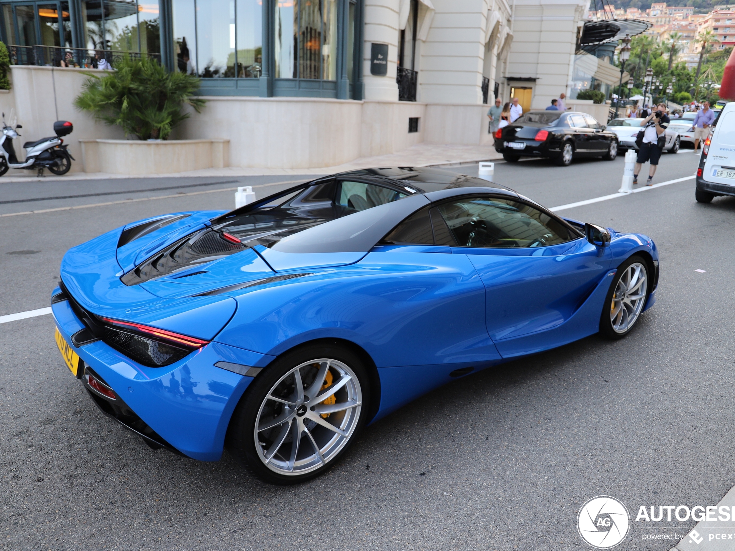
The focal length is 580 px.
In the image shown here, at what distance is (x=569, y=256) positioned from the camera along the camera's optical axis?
3832 millimetres

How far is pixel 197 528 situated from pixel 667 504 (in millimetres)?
2106

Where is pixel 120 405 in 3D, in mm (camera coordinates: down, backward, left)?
(554, -2485, 1058)

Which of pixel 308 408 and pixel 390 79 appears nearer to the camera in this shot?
pixel 308 408

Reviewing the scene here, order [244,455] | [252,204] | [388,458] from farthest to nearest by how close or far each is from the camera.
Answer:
[252,204] → [388,458] → [244,455]

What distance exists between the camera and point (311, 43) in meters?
16.2

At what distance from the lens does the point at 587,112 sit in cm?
3899

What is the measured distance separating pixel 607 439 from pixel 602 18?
63675mm

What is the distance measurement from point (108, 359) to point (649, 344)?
3883mm

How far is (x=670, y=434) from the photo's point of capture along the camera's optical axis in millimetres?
3292

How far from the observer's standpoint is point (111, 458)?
289cm

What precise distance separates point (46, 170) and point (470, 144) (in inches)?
630

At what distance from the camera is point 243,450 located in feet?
8.13

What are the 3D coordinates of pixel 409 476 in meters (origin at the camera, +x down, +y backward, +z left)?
(0.98, -2.85, -0.20)

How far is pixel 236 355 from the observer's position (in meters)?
2.36

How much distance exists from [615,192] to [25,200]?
36.9 feet

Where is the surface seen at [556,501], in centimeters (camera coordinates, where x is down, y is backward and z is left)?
(104, -270, -87)

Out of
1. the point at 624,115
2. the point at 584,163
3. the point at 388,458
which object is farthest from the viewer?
the point at 624,115

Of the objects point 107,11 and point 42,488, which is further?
point 107,11

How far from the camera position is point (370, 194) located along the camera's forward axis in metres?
3.51

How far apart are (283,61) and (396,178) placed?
43.8 feet

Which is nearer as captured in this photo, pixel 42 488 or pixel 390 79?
pixel 42 488

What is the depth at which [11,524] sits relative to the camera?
2.41 metres
